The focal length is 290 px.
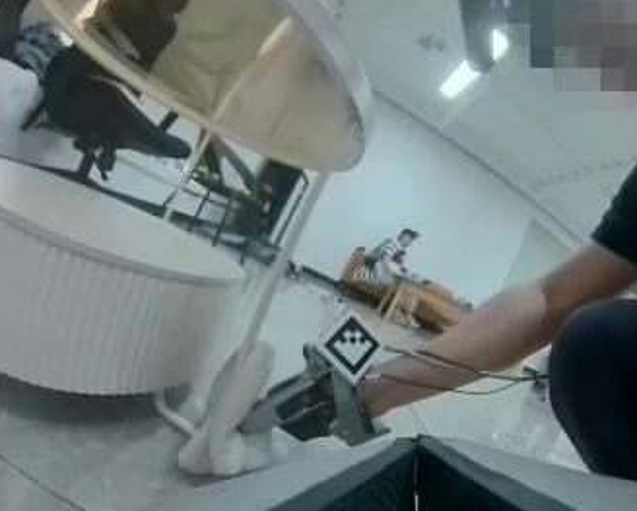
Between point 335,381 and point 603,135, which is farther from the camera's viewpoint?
point 603,135

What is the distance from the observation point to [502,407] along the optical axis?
1.044 meters

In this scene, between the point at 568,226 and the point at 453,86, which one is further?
the point at 568,226

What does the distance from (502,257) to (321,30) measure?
5.061 meters

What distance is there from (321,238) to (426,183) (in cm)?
179.1

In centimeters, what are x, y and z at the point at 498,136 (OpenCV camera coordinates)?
(254.5, -186.9, 369.1)

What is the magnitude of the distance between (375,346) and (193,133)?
122.37 inches

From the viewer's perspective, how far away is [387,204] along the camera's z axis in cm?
420.0

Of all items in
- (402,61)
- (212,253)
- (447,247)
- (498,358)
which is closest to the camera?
(498,358)

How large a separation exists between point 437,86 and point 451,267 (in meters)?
2.677

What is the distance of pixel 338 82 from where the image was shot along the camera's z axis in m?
0.272

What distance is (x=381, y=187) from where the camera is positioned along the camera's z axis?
4.195m

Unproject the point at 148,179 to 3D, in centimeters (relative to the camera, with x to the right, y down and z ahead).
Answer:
(-126.6, -56.5, 214.6)

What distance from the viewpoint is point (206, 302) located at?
354mm

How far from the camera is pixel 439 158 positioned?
423.1cm

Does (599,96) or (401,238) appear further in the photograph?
(401,238)

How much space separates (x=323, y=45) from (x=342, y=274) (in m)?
3.701

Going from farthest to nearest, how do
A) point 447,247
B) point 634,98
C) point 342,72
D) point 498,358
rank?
point 447,247 → point 634,98 → point 498,358 → point 342,72

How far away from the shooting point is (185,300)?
32.3 centimetres

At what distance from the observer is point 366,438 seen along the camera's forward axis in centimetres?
32.3

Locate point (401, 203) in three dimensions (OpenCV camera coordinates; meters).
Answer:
(1.190, -0.800, 4.209)

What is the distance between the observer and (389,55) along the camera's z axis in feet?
11.515

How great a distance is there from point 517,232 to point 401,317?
2.986 metres
